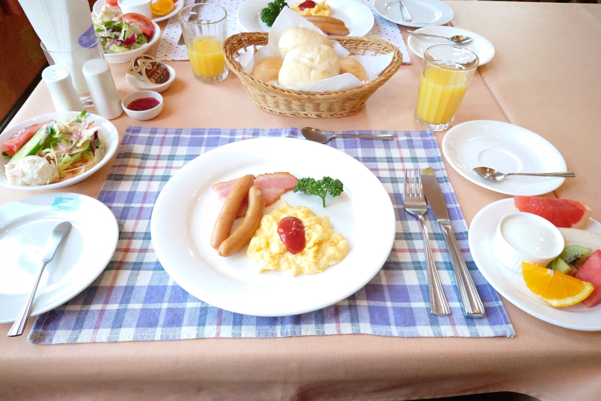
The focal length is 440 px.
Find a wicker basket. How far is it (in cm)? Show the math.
Position in the image: (310, 99)
Endpoints: (229, 68), (387, 80)
Span in the image = √((387 − 229)² + (80 − 68)²) = 158 px
True span ≈ 22.4 cm
Distance from the camera = focal length × true span ÷ span in the image = 440 × 22.4 ÷ 158 = 62.4 cm
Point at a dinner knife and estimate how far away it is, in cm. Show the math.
Position in the image: (452, 246)
Endpoints: (425, 168), (477, 317)
Span in the image = √((477 − 425)² + (317 − 168)²) = 158 px
True span ≈ 16.3 cm
Distance from the camera = focal length × true span ÷ span in the image = 440 × 16.3 ÷ 158 = 45.4 cm
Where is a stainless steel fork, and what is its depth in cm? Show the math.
Position in the image: (418, 212)
Endpoints: (408, 170), (441, 314)
Span in the image = √((441 − 408)² + (314 − 170)²) = 148 px
True span ≈ 16.8 cm
Distance from the camera = focal length × true span ÷ span in the image = 440 × 16.8 ÷ 148 = 49.9 cm
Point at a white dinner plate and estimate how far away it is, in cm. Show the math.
Position in the image: (238, 271)
Endpoints: (152, 233), (395, 222)
Span in the image = √((395 − 152)² + (233 − 222)²) = 243 px
True span ≈ 25.8 cm
Distance from the camera = focal length × true span ÷ span in the image = 440 × 25.8 ÷ 243 = 46.7 cm
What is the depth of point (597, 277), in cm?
39.1
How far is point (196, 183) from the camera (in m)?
0.51
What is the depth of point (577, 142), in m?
0.61
